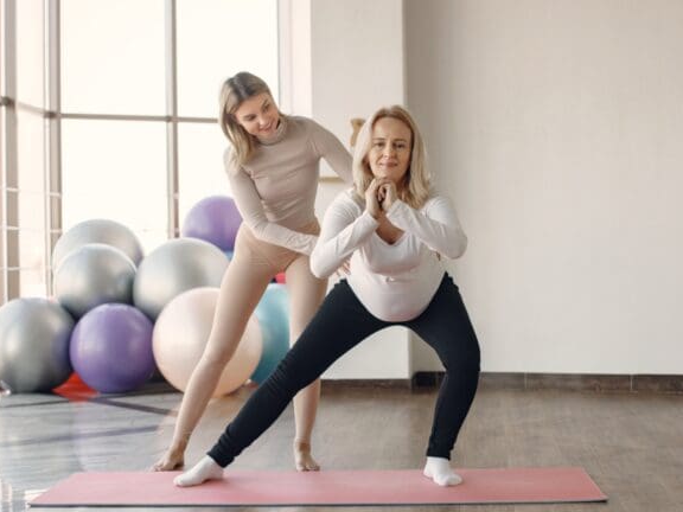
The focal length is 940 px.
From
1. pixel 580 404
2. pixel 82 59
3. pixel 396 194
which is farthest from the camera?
pixel 82 59

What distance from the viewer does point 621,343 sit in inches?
204

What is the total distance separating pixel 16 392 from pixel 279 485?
9.32 ft

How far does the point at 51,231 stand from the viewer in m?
6.33

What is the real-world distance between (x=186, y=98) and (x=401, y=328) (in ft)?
8.89

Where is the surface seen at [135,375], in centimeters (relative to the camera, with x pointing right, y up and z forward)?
(-113, -65, 515)

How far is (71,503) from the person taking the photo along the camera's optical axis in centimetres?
280

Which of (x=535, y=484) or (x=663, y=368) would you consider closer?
(x=535, y=484)

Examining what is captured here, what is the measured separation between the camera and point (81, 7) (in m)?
6.69

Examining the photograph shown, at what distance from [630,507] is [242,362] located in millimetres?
2548

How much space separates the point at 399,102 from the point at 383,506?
290cm

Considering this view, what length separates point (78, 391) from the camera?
534cm

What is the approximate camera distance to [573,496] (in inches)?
109

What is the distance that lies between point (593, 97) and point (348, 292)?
2852mm

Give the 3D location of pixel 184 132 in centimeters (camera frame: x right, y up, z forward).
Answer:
(-114, 90, 680)

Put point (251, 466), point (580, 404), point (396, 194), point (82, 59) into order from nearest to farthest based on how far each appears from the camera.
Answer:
point (396, 194), point (251, 466), point (580, 404), point (82, 59)

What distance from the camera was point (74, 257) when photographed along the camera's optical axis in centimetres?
541

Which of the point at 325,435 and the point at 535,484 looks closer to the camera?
the point at 535,484

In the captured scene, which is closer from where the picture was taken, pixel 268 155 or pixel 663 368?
pixel 268 155

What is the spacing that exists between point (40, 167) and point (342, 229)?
4.16 m

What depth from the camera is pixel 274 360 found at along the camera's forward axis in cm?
521

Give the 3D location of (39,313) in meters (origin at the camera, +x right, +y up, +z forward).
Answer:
(-1.64, -0.31, 5.09)

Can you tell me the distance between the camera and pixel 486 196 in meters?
5.30
